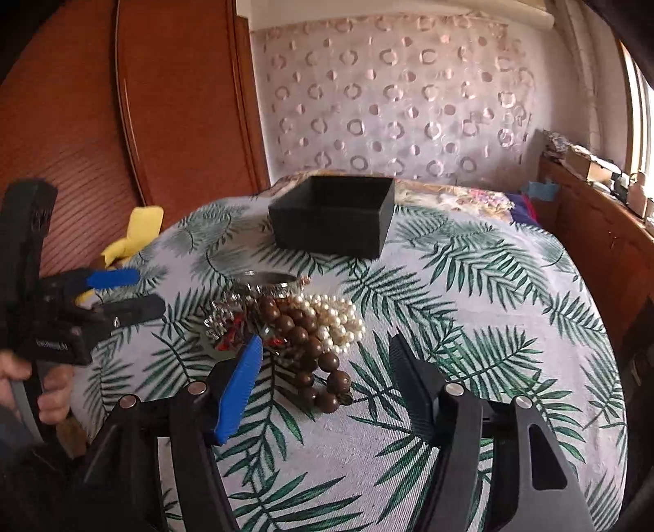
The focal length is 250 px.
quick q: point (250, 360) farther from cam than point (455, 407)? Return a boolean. true
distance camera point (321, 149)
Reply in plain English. Estimated at 2038 millimeters.
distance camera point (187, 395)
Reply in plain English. It's roughly 68 millimeters from the lens.
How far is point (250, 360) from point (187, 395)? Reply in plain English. Approximately 36 millimeters.
